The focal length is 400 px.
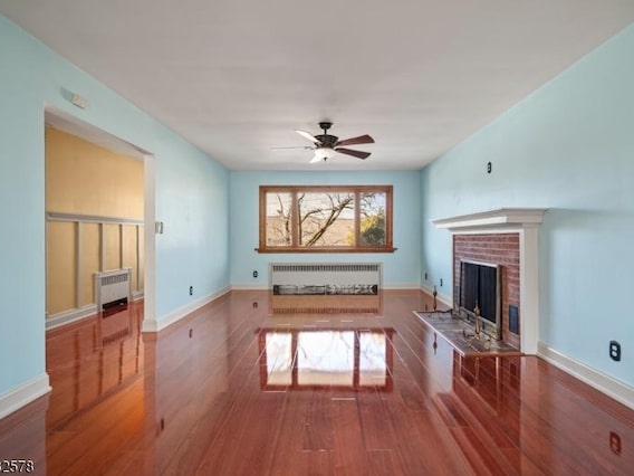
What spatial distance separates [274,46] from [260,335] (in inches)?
117

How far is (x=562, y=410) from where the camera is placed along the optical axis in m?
2.50

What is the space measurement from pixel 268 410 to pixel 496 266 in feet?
9.43

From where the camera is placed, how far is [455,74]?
3331 millimetres

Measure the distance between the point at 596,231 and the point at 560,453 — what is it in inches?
64.3

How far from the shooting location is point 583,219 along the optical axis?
3.02 metres

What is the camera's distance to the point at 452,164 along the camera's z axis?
6201mm

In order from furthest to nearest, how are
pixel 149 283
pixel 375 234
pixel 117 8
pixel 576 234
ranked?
1. pixel 375 234
2. pixel 149 283
3. pixel 576 234
4. pixel 117 8

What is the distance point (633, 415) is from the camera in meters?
2.40

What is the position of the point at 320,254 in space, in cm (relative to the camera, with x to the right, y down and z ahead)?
(9, 33, 821)

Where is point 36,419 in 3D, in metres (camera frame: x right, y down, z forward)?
(-1.69, 1.10, 2.49)

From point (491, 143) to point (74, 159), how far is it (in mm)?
5369

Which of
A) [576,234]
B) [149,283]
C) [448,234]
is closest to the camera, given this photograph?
[576,234]

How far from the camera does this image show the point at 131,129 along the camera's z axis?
4.21 m

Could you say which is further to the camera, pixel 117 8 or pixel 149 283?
pixel 149 283

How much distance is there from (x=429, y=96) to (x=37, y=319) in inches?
147

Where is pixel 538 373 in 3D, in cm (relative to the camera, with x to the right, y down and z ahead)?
(178, 109, 317)

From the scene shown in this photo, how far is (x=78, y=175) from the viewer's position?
557cm

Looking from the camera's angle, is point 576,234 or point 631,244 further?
point 576,234

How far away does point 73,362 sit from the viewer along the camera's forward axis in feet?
12.0

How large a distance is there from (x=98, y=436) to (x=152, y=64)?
104 inches

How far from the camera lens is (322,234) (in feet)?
27.3
